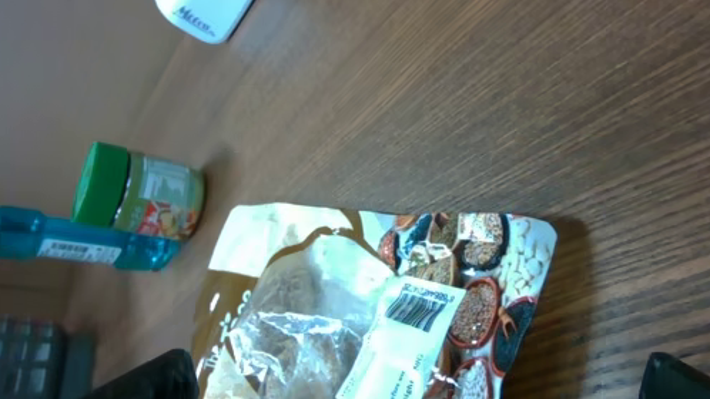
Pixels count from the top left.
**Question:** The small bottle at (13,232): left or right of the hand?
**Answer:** left

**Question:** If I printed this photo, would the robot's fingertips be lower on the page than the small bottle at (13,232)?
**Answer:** yes

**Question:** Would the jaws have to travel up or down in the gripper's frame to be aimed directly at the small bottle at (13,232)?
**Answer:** down

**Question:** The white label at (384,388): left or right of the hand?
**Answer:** left

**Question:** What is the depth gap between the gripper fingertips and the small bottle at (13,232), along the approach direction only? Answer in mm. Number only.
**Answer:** 243

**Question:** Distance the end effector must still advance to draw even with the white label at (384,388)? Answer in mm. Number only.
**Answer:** 35

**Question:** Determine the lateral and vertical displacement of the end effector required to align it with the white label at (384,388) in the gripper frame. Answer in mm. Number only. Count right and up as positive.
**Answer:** (-11, -41)

